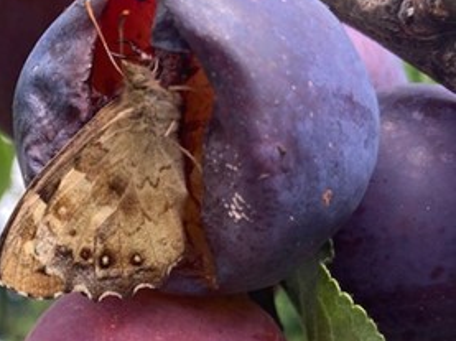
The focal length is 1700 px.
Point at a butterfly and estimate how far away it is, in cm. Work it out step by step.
Position in the image: (104, 203)
Edge pixels: (41, 297), (176, 93)
Span in pixels = √((176 − 41)² + (297 − 93)²) = 245 px
Actual span ≈ 2.8 cm
Depth = focal length × actual span ÷ span in pixels = 1700 × 2.8 ÷ 245 = 19.4 cm
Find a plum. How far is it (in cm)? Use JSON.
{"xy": [231, 94], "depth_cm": 18.8}
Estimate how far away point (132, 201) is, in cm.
19.5
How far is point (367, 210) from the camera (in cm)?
21.2
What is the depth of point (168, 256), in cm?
19.7
